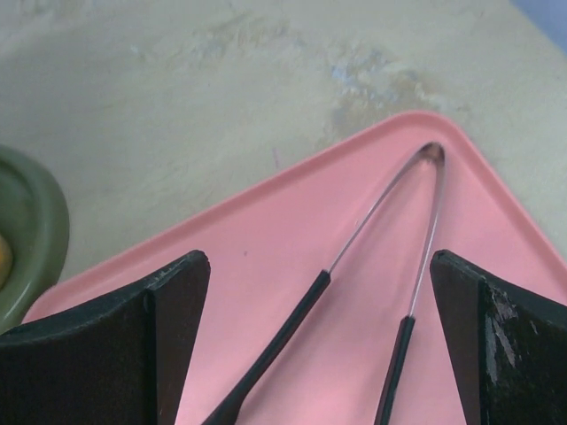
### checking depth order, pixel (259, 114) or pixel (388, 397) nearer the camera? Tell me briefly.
Pixel (388, 397) is in front.

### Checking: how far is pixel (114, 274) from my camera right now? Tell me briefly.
I'd say 10.2 in.

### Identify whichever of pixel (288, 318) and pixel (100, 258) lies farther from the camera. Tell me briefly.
Probably pixel (100, 258).

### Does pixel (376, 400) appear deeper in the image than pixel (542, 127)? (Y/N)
N

